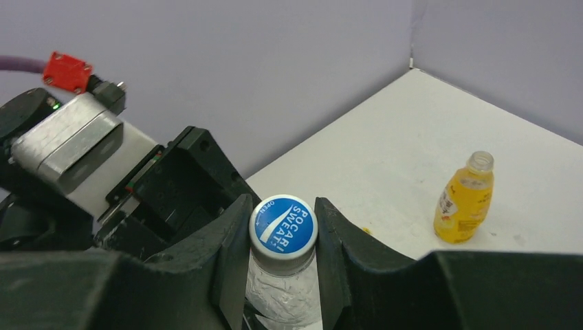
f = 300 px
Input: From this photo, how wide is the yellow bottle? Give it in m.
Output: 0.07 m
